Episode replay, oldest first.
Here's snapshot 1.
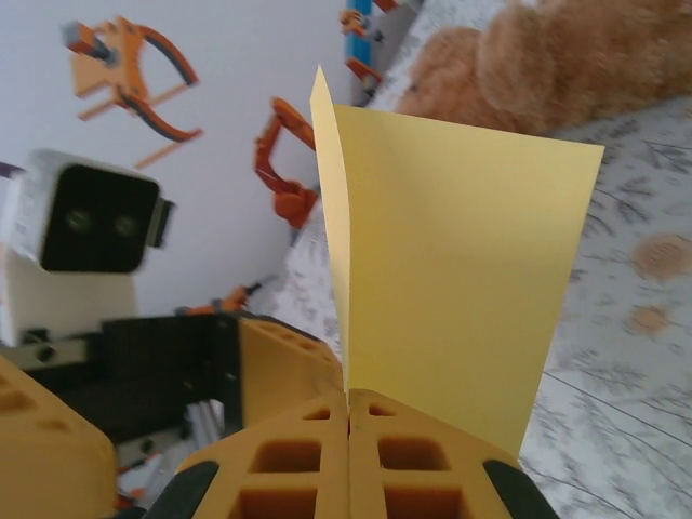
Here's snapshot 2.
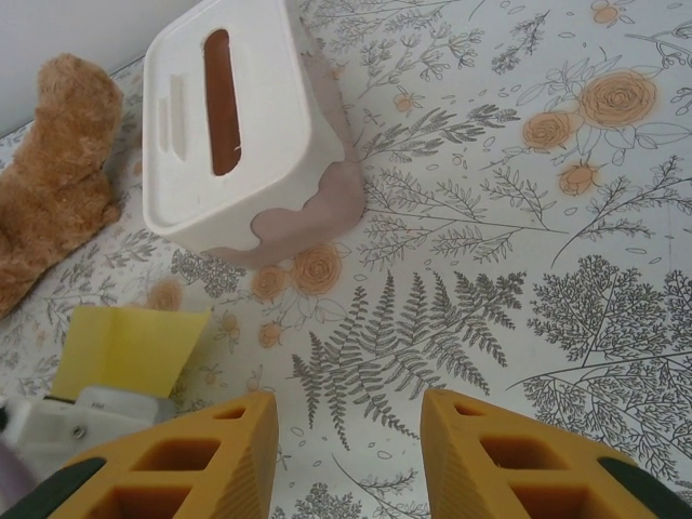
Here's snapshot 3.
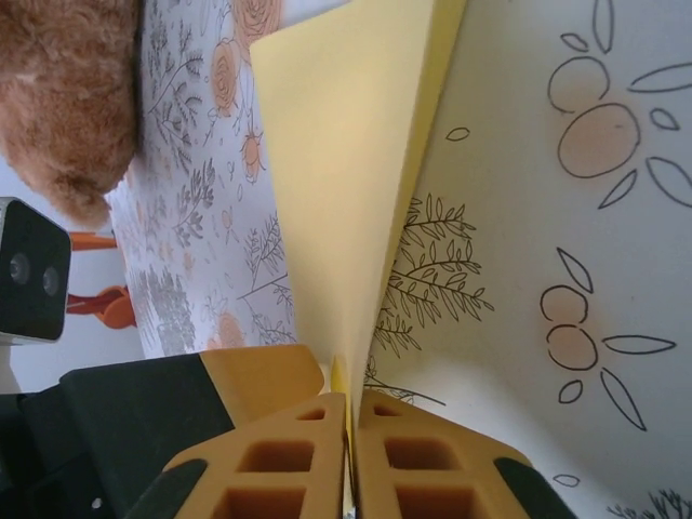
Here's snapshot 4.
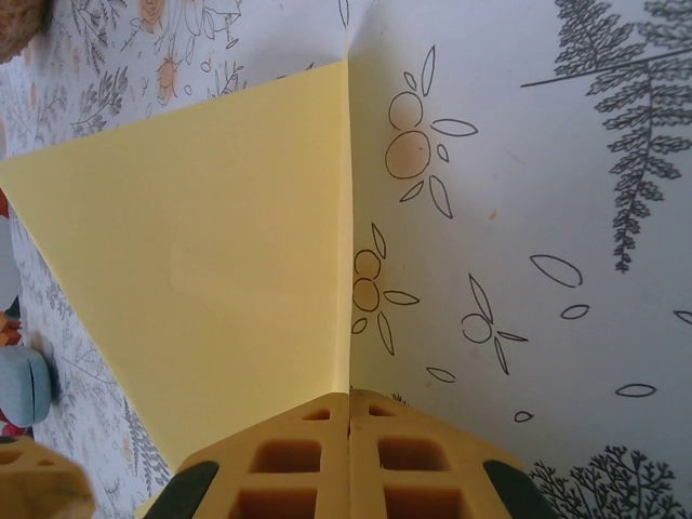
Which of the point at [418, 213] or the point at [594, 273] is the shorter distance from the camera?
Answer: The point at [594, 273].
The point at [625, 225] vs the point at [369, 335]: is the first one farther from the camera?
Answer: No.
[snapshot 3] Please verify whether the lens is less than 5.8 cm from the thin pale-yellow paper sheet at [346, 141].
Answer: No.
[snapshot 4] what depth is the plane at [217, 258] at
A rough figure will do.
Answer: 12 cm.
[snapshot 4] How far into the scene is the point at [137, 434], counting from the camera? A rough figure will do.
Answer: 25 cm.
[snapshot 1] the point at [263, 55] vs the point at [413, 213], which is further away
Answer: The point at [263, 55].
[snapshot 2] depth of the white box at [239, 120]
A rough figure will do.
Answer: 26 cm.
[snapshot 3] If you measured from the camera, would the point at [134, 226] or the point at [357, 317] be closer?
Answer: The point at [357, 317].
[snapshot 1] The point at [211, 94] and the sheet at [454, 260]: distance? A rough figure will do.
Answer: 56 cm.
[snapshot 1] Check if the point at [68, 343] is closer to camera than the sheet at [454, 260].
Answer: No.
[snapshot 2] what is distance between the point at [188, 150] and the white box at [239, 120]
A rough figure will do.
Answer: 4 cm.
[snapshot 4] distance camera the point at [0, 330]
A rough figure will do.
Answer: 56 cm.
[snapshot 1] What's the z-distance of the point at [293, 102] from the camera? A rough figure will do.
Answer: 65 cm.
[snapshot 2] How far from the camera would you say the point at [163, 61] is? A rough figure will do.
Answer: 32 cm.
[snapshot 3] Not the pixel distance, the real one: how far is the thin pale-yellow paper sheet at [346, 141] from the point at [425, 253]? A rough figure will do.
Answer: 4 cm.
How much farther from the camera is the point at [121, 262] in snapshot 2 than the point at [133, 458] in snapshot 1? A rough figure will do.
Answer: 22 cm.
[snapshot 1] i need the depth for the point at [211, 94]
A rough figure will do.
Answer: 59 cm.
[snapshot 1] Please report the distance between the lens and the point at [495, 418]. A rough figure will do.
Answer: 14 cm.
